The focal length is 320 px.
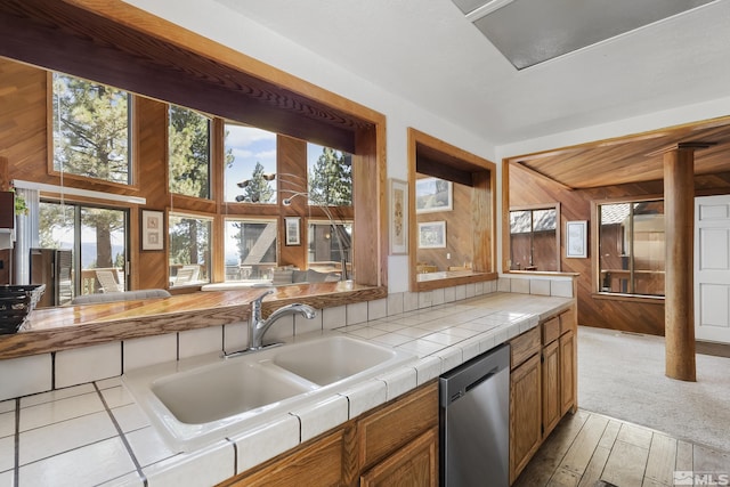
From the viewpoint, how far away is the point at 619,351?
3994mm

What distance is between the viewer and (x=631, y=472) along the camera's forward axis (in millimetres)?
1842

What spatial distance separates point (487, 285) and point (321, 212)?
5178 mm

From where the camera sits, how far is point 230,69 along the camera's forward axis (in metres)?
1.29

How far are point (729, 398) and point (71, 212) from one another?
7456mm

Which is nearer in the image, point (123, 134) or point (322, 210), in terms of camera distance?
point (123, 134)

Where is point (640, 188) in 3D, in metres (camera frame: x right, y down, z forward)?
(4.20, -0.83, 4.92)

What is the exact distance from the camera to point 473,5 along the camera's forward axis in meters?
1.25

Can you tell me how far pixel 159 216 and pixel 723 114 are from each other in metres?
6.72

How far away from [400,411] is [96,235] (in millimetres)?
5506

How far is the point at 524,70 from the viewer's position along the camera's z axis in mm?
1755

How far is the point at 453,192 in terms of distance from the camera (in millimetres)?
6371

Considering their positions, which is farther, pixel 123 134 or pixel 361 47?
pixel 123 134

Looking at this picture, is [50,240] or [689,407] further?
[50,240]

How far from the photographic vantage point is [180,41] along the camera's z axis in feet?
3.69

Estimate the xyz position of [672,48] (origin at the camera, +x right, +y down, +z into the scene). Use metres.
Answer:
(1.51, -0.96, 1.58)

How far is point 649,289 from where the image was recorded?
5016 mm

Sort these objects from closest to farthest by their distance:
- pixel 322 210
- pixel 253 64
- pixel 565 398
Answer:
1. pixel 253 64
2. pixel 565 398
3. pixel 322 210

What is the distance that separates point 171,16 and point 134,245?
5042 mm

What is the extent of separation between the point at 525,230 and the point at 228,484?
21.1 ft

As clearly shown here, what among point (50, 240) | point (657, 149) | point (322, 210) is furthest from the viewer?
point (322, 210)

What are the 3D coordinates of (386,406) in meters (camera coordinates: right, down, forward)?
(0.06, 0.50, 0.99)

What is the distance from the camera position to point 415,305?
209cm
